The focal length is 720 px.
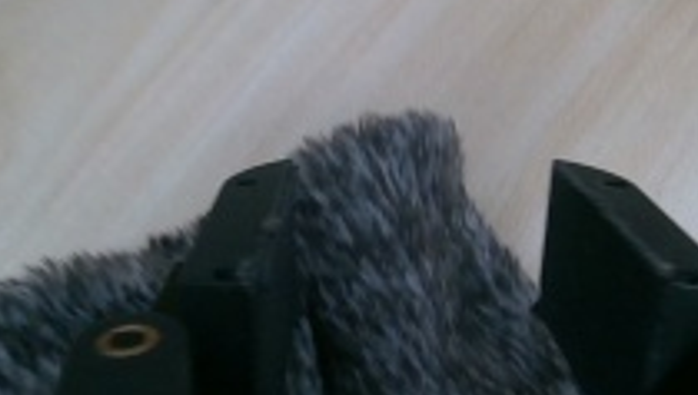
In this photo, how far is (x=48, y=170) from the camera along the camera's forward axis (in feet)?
0.478

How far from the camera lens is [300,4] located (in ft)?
0.535

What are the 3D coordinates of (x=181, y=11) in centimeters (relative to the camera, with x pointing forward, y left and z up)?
(16.2, 3.8, 4.2)

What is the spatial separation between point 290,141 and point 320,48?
0.024m

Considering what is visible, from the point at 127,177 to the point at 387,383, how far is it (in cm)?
7.7

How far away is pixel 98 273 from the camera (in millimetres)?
115

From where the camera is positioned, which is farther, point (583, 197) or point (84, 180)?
point (84, 180)

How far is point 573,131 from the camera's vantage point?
149 mm

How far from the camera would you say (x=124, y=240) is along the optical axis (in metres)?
0.139

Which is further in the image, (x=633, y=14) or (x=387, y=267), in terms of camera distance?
(x=633, y=14)

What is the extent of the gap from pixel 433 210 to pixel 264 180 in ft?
0.095

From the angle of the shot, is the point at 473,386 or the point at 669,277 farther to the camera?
the point at 473,386

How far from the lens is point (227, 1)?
163mm

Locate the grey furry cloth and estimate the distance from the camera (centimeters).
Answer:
(387, 320), 9.4 centimeters

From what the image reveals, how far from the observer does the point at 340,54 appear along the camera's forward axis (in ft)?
0.516

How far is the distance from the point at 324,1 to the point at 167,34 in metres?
0.036

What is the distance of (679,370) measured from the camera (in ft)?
0.236

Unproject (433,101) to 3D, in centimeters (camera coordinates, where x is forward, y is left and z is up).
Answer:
(15.2, -1.8, 2.0)
